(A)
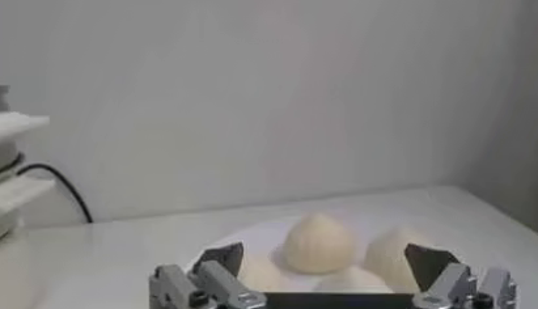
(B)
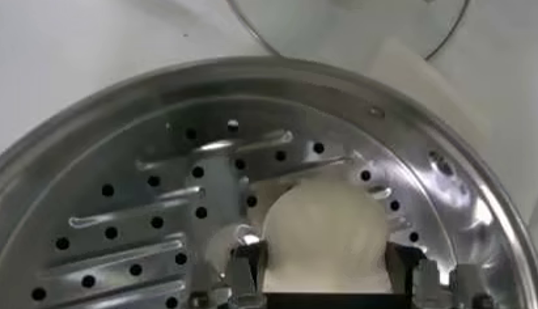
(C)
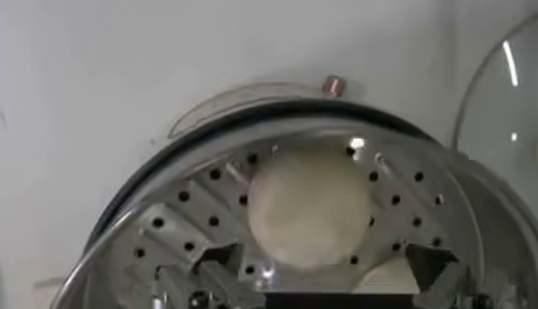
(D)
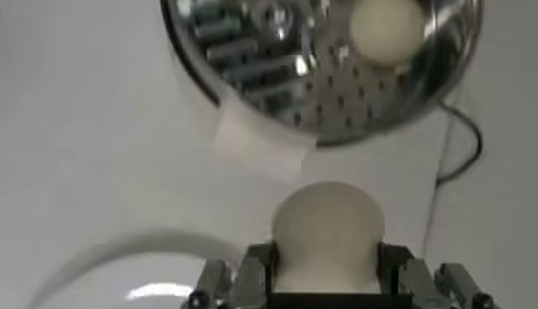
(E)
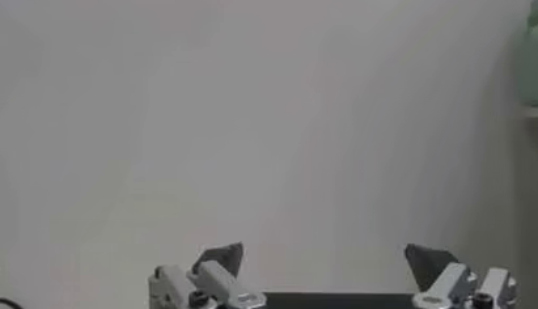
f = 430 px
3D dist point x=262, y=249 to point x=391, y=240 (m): 0.219
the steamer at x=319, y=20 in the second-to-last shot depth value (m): 0.429
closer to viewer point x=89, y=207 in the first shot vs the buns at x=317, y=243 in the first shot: buns at x=317, y=243 in the first shot
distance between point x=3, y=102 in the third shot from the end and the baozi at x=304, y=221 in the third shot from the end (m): 0.287
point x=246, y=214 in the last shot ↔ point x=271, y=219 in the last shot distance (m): 0.040
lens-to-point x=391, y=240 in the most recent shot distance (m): 0.708
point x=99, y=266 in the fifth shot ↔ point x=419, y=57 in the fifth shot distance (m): 0.611
